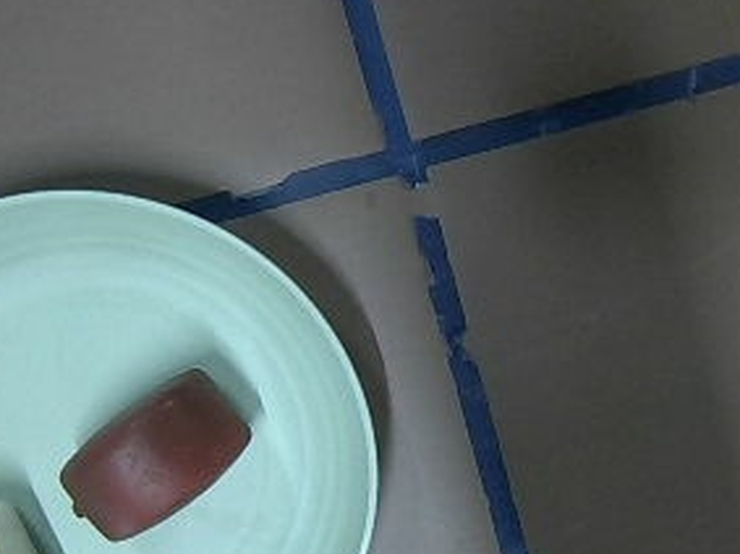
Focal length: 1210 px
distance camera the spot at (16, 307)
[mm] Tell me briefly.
The spot at (16, 307) sits 444 mm from the camera.
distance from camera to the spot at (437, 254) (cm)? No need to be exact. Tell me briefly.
The camera sees the spot at (437, 254) at a depth of 44 cm.
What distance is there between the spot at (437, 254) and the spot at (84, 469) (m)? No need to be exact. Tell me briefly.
The estimated distance from the spot at (84, 469) to the spot at (437, 254) is 0.14 m.
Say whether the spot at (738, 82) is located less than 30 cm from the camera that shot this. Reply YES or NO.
NO
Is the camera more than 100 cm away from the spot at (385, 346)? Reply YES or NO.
NO
